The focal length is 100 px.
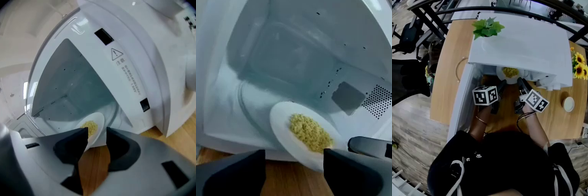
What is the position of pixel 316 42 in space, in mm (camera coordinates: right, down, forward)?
(68, -171, 293)

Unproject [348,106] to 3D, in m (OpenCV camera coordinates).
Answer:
(0.149, 0.023, 0.261)

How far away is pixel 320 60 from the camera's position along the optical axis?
1.117 ft

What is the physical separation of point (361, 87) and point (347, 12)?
187 millimetres

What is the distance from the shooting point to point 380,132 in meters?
0.18

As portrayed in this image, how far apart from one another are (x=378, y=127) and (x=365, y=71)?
15.2 cm

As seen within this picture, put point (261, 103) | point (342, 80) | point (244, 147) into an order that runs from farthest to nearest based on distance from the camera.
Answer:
point (342, 80), point (261, 103), point (244, 147)

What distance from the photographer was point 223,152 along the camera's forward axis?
123mm

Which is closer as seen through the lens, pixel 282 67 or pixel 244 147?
pixel 244 147

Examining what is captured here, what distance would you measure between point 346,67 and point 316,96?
0.15m

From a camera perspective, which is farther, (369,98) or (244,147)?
(369,98)

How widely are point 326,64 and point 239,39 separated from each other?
289 millimetres

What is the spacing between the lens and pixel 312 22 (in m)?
0.20

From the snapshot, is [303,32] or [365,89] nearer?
[365,89]

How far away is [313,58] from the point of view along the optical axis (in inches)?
13.08

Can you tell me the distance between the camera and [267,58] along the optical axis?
29.7cm

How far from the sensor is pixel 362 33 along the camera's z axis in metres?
0.15

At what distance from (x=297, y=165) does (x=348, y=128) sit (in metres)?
0.16

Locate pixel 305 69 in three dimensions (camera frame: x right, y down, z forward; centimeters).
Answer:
(3.9, -10.0, 34.7)

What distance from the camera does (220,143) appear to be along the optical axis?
10.4cm

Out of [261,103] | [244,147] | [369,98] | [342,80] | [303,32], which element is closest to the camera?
[244,147]

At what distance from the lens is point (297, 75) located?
0.35m

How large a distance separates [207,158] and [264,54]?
11.25 inches
